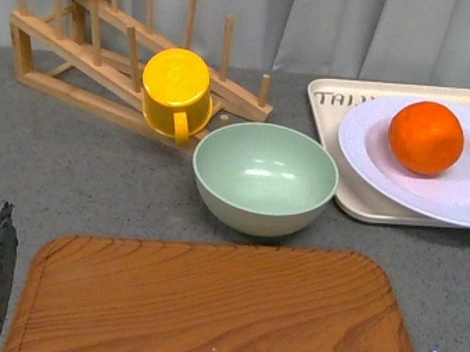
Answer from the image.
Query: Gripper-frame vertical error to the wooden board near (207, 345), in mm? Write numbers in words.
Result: Two hundred seventy-three millimetres down.
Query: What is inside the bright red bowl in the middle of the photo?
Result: The bowl in the middle is pale green rather than bright red, and it looks empty.
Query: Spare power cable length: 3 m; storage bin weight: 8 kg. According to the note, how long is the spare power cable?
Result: The spare power cable is 3 m long.
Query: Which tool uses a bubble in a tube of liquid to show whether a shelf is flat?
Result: A spirit level
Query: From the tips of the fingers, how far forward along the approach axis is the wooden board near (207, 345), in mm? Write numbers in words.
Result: One hundred ninety-four millimetres.
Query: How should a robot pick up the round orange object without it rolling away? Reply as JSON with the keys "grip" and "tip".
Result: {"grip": "close the fingers gently on opposite sides", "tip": "centre the gripper over it before closing so it isn't pushed away"}
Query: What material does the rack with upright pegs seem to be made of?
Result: It seems to be made of light-coloured wood.
